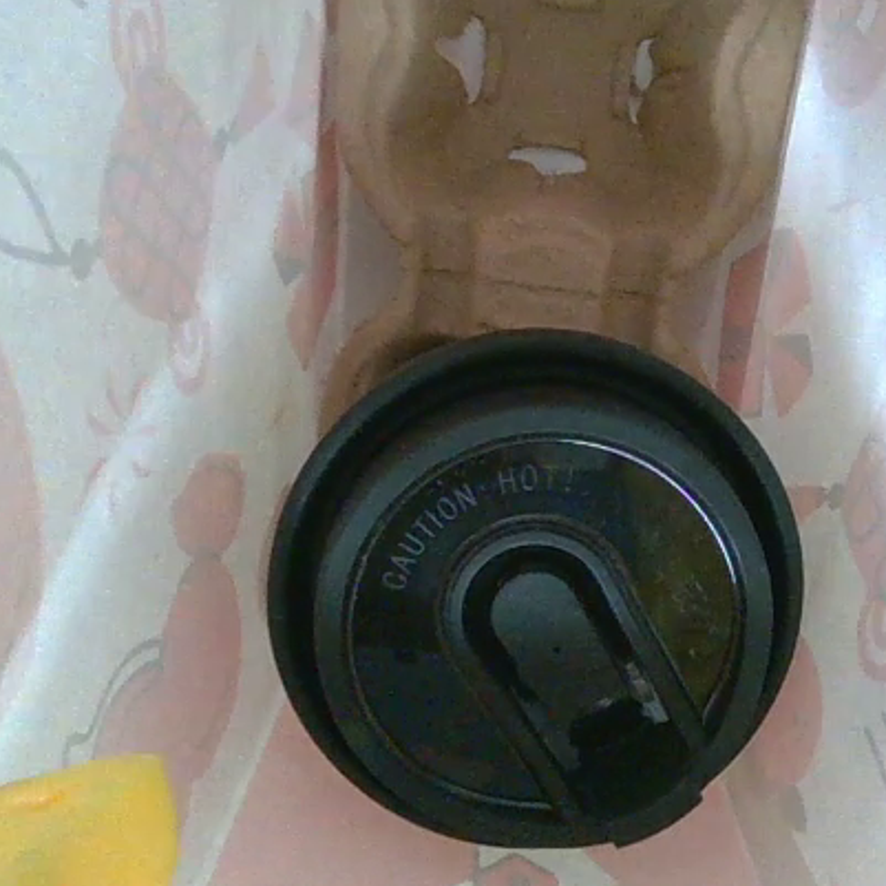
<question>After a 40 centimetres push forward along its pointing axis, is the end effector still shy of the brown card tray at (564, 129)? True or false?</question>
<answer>false</answer>
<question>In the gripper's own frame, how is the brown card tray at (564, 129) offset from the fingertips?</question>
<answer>right 0.7 centimetres, up 5.7 centimetres and forward 17.9 centimetres</answer>
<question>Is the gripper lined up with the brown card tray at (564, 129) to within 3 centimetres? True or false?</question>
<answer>false</answer>
